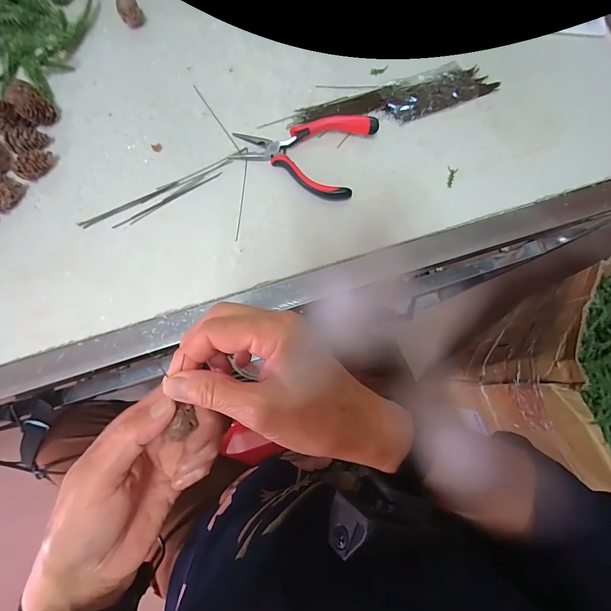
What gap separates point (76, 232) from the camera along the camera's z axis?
1.038 feet

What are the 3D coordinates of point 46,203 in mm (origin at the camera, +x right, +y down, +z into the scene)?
(-255, -100, 325)

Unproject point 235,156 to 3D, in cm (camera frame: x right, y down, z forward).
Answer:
(-7.1, -15.2, 33.6)

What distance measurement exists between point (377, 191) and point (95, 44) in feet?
1.111

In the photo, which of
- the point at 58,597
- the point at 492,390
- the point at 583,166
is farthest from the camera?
the point at 492,390

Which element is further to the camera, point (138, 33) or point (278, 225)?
point (138, 33)

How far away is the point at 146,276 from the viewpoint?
1.036 ft

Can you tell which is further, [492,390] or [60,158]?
[492,390]

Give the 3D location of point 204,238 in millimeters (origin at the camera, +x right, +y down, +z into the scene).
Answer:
(-99, -65, 322)

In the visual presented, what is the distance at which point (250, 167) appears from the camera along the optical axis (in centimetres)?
33.4

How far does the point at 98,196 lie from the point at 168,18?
0.218 metres

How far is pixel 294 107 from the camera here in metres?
0.348

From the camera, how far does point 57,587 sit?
0.595ft

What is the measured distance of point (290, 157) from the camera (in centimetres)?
33.0

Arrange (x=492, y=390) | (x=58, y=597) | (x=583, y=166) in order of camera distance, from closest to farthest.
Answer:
1. (x=58, y=597)
2. (x=583, y=166)
3. (x=492, y=390)

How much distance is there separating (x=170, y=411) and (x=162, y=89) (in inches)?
13.29

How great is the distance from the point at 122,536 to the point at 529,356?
2.301 feet

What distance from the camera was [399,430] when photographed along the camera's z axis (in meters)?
0.191

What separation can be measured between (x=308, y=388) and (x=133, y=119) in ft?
1.118

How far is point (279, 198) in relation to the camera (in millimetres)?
329

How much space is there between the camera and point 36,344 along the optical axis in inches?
11.84

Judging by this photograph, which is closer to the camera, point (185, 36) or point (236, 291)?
point (236, 291)

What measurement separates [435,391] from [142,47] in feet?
2.933
